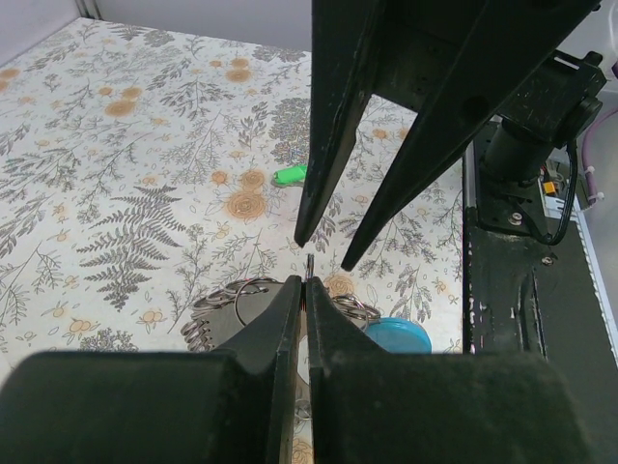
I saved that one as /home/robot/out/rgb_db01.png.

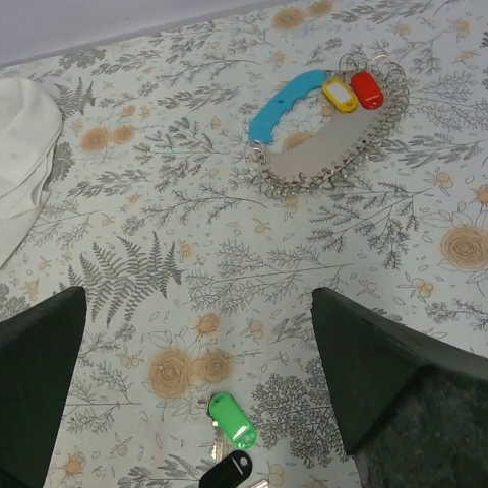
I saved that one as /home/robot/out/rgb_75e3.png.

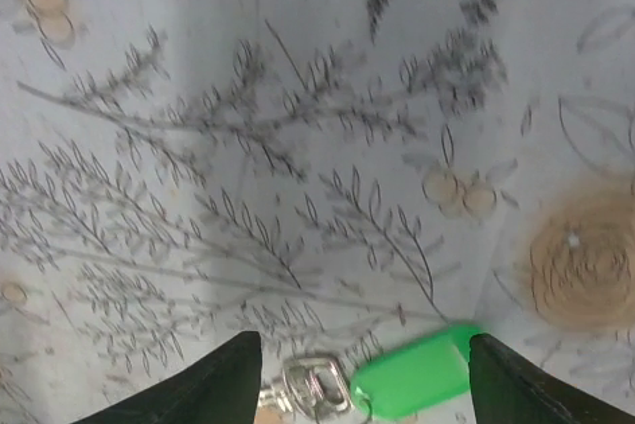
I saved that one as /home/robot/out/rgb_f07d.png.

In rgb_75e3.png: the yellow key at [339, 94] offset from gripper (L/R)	right 14.9cm
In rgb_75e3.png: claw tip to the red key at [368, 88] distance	36.7cm
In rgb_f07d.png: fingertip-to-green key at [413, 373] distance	2.0cm
